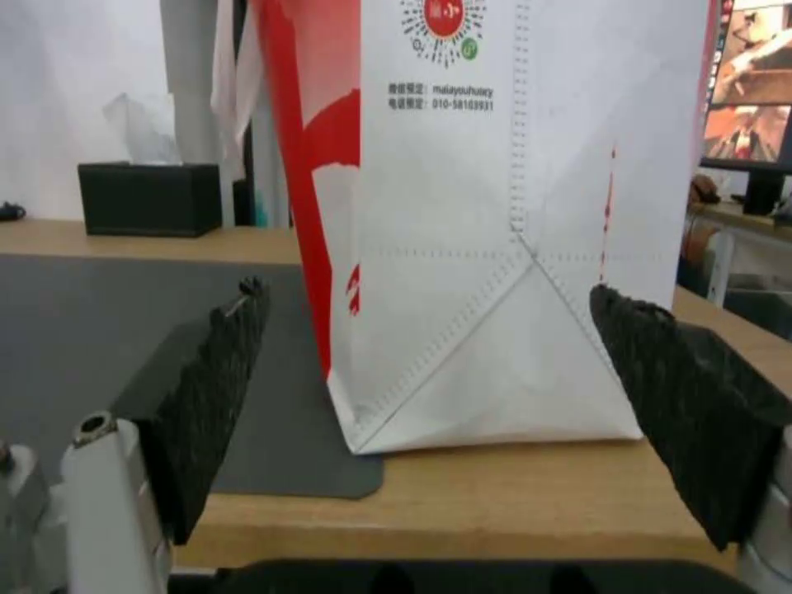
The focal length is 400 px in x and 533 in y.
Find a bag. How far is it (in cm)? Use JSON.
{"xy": [491, 155], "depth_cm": 21.4}
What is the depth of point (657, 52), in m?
0.213
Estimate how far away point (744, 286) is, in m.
1.117
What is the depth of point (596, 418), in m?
0.239
